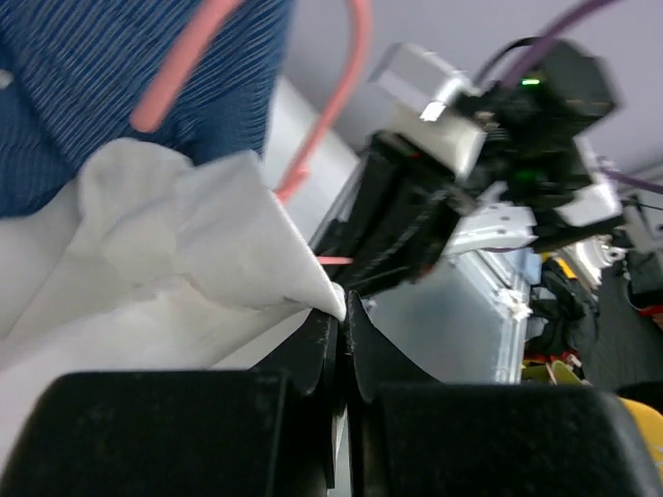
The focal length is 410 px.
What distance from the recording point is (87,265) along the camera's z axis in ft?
1.412

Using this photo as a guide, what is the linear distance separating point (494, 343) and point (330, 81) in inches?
25.57

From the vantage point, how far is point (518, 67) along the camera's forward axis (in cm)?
24.1

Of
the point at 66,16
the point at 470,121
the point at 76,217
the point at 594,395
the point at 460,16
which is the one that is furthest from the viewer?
the point at 460,16

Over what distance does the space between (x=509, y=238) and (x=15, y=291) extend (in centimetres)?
56.4

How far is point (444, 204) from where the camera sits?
246 mm

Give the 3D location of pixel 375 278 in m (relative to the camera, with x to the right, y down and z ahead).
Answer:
(0.026, 0.020, 0.277)

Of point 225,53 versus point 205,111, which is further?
point 205,111

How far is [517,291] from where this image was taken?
3.370ft

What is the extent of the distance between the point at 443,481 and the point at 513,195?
1.116 feet

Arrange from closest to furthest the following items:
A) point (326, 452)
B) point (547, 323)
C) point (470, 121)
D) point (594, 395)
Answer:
point (594, 395) → point (326, 452) → point (470, 121) → point (547, 323)

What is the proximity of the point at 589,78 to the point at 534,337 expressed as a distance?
1989 mm

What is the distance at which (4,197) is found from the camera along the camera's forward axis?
391 millimetres

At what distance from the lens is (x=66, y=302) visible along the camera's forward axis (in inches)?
16.09

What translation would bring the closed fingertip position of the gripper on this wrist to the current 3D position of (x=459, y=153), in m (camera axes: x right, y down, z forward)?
(0.067, -0.072, 0.075)

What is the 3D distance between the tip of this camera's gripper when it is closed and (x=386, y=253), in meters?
0.109

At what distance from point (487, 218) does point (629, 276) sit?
487.2 cm

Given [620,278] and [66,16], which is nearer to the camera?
[66,16]

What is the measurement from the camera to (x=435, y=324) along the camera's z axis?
78.1cm

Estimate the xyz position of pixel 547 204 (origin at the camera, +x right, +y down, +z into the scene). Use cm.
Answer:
(17.1, -3.6, 32.6)

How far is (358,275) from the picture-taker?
0.263 m

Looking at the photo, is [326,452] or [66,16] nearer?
[326,452]

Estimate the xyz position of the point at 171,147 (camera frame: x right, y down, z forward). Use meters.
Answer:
(-0.165, -0.101, 0.401)

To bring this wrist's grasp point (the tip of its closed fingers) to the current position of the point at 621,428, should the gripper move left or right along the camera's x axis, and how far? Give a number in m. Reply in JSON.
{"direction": "right", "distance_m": 0.021}

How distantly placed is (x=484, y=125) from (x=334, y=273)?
4.97 inches

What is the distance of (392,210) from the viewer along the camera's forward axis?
0.242m

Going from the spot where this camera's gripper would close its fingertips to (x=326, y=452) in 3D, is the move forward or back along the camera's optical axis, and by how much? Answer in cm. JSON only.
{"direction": "back", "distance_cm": 8.1}
